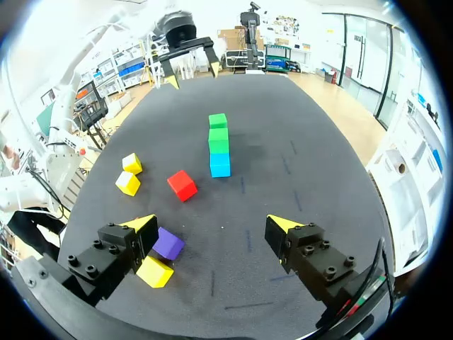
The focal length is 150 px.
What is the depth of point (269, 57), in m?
2.894
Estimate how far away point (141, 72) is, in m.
3.322
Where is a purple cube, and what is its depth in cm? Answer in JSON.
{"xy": [168, 246], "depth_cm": 15.0}
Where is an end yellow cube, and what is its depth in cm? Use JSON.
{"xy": [131, 162], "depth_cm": 25.1}
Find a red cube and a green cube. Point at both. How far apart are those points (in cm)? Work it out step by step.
Red cube: pixel (181, 183), depth ≈ 21.0 cm
Green cube: pixel (219, 143), depth ≈ 22.2 cm
Difference in the image plane ≈ 8.1 cm
Depth difference = 22.2 - 21.0 = 1.2 cm
Total distance = sqrt(difference in the image plane^2 + depth difference^2) = sqrt(8.1^2 + 1.2^2) = 8.2 cm
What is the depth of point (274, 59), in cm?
291.0
